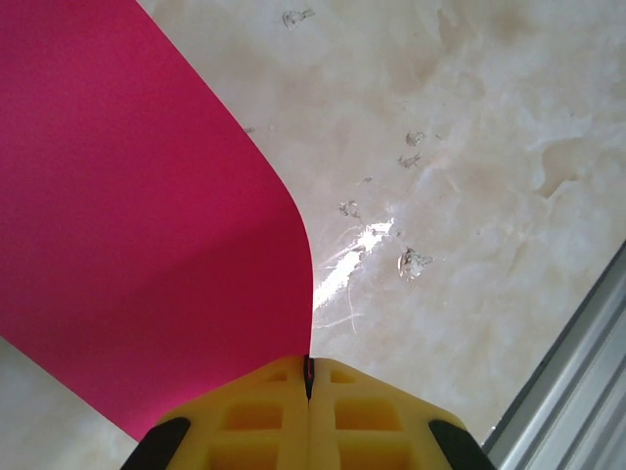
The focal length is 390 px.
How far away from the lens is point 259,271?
0.147 metres

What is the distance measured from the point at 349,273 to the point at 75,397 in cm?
10.9

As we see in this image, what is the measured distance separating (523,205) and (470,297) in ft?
0.192

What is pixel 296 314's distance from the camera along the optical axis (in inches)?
6.01

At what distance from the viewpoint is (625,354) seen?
0.242 m

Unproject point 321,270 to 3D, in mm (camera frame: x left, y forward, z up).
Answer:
(-6, 159, -13)

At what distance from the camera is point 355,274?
0.166 m

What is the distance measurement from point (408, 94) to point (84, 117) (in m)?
0.130

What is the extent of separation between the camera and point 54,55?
0.119 metres

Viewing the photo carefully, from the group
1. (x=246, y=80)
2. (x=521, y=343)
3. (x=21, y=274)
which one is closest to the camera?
(x=21, y=274)

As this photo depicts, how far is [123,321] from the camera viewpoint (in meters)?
0.131

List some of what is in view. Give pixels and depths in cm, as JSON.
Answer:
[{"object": "rail", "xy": [572, 392], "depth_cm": 22.1}, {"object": "sheet", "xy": [147, 245], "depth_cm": 13.4}]

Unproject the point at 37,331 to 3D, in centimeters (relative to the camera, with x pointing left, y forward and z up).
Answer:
(8.5, 12.0, -2.9)

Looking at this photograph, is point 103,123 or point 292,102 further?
point 292,102

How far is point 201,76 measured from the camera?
13.8 cm

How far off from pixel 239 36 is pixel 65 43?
5.7 cm

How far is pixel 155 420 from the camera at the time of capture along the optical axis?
5.36 inches

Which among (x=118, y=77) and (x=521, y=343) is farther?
(x=521, y=343)
